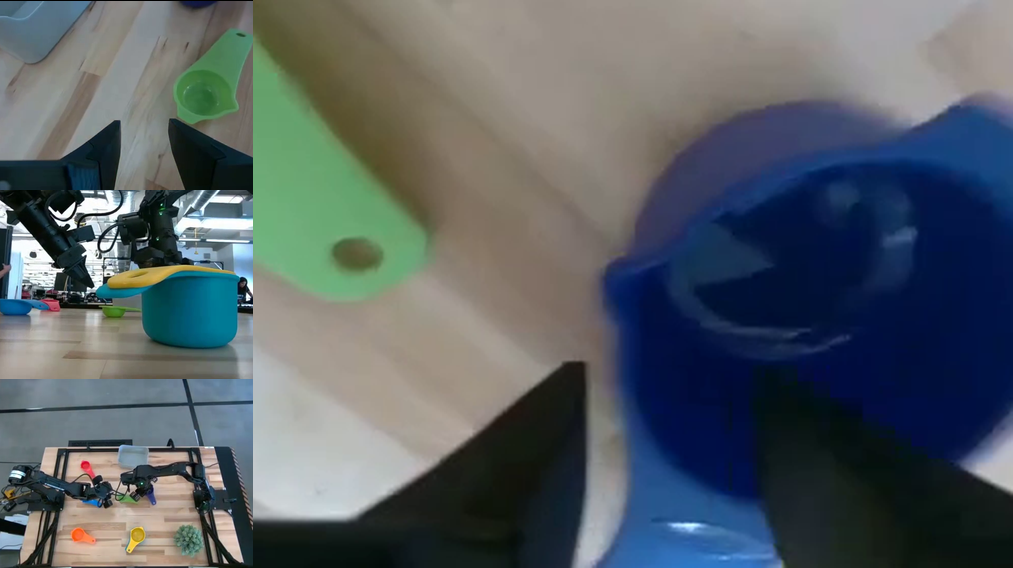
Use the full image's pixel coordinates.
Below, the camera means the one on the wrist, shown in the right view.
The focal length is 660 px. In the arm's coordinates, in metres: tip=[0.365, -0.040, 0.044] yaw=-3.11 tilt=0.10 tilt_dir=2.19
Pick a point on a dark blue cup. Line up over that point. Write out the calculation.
Dark blue cup: at (845, 307)
Where the gripper would land: (642, 263)
Offset right in the image ~ 0.038 m
Offset up in the image ~ 0.002 m
Image right, in the arm's axes = (cos(yaw), sin(yaw)) = (cos(-3.11), sin(-3.11)) = (-1.000, -0.032)
Image up, in the arm's axes = (-sin(yaw), cos(yaw)) = (0.032, -1.000)
Move = offset right * image right + offset up * image up = 0.038 * (-1.000, -0.032) + 0.002 * (0.032, -1.000) = (-0.038, -0.003) m
Goal = tip + move = (0.365, -0.040) + (-0.038, -0.003) = (0.327, -0.043) m
Distance to move = sqrt((-0.038)**2 + (-0.003)**2) = 0.038 m
Already lined up (within 0.02 m)? 0.038 >= 0.02, so no
